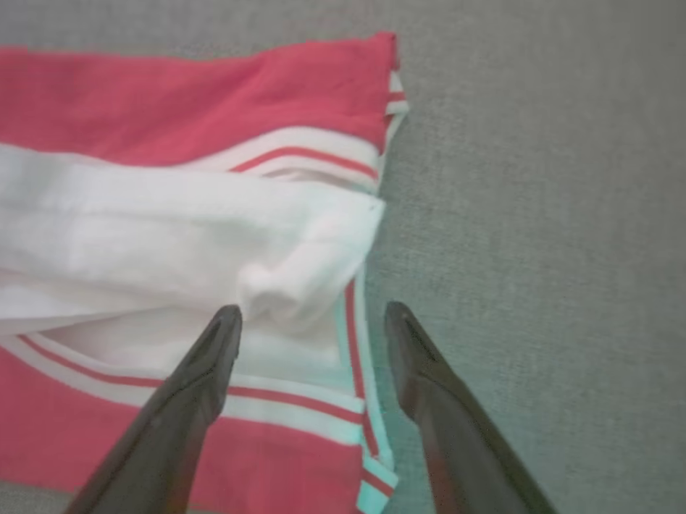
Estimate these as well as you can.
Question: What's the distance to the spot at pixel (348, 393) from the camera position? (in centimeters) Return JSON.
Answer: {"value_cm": 12.2}

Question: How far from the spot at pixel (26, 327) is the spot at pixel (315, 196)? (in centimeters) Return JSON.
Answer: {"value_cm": 10.0}

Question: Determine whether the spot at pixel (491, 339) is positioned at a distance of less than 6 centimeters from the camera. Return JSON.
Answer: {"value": false}

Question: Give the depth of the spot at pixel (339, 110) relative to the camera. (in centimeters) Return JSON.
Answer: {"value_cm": 13.4}

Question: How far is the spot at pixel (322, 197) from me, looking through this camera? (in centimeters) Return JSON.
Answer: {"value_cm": 10.6}

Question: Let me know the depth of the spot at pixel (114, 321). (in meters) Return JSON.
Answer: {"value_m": 0.112}

